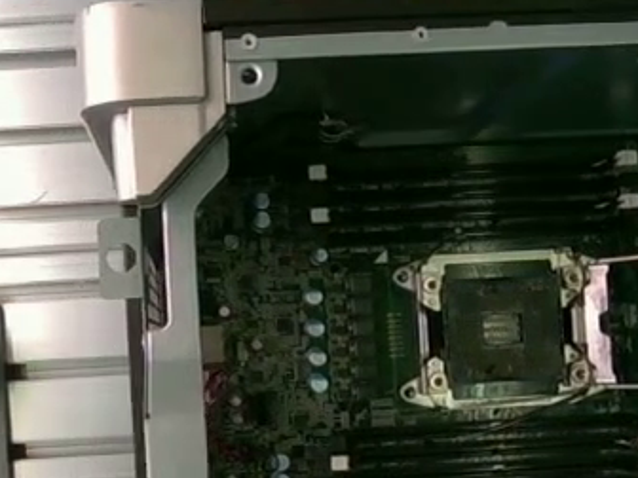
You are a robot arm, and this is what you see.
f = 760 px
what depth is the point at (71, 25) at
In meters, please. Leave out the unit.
0.383
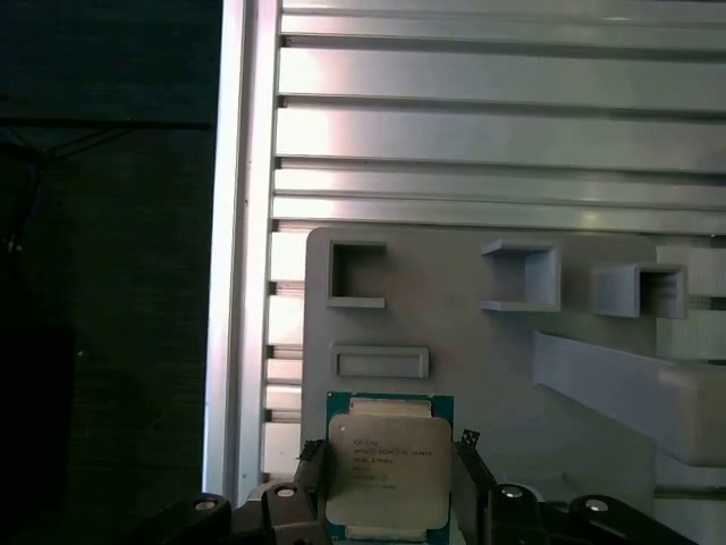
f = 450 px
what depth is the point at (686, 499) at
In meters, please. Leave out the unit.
0.279
